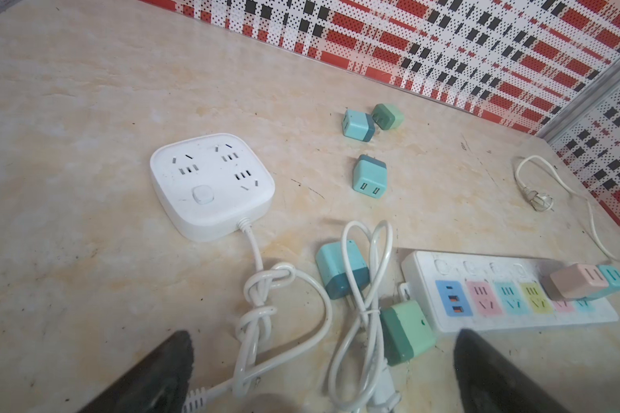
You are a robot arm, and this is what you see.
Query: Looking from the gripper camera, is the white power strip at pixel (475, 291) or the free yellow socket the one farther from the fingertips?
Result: The free yellow socket
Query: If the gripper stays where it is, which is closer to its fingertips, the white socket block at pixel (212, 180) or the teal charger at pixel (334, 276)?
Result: The teal charger
